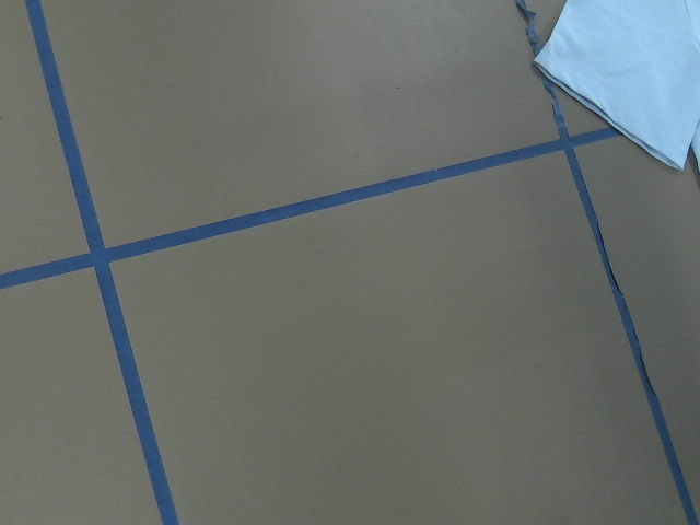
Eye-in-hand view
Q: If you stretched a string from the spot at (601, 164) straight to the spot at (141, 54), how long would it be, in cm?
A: 40.2 centimetres
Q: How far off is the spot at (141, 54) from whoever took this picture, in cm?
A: 38.4 centimetres
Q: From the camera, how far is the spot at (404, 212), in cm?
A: 41.6 centimetres
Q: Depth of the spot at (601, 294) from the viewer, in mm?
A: 448 millimetres
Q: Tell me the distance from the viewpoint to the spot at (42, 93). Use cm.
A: 36.4 centimetres
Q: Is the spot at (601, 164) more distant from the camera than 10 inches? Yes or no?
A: yes
